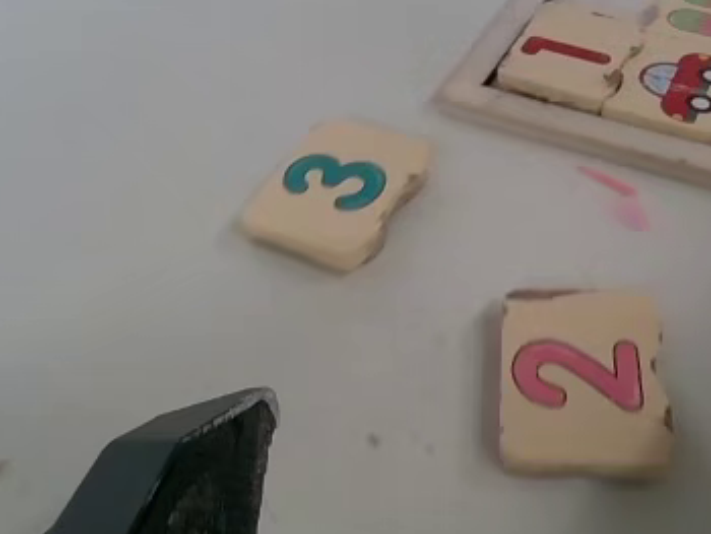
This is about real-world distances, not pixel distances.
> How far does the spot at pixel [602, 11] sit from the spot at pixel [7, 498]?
17.5 cm.
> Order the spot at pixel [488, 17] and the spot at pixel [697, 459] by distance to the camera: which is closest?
The spot at pixel [697, 459].
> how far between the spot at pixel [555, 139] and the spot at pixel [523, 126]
0.8 cm.
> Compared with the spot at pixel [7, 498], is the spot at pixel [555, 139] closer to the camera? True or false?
False.
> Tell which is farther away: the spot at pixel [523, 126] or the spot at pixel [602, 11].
The spot at pixel [602, 11].
